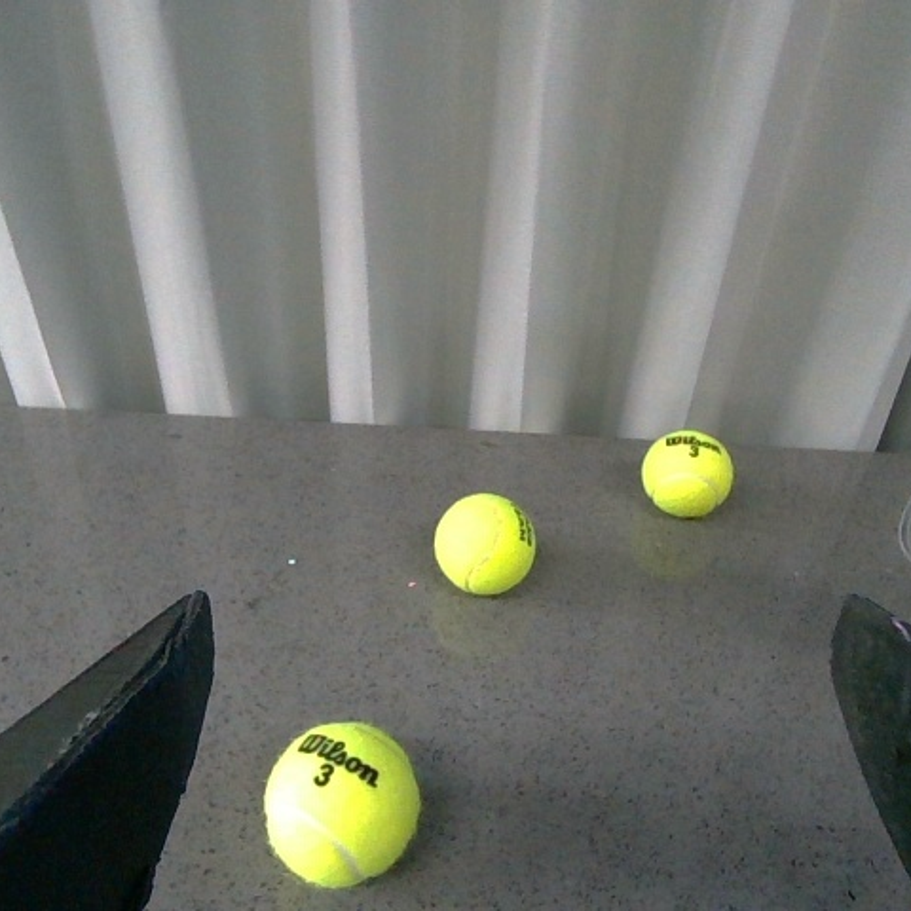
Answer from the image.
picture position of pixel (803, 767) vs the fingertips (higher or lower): lower
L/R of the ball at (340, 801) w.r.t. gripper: left
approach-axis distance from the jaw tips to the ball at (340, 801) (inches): 5
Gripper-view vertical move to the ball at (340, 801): down
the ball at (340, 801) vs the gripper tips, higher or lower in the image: lower
